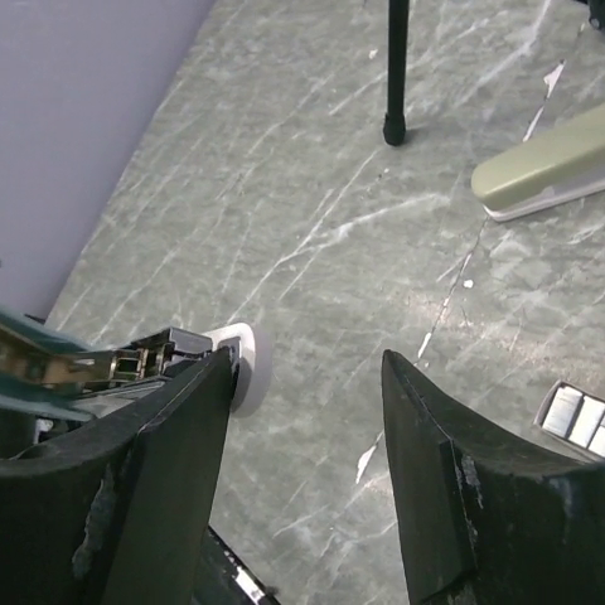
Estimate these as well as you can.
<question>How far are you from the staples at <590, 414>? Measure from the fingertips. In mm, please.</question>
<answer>It's 194 mm.</answer>
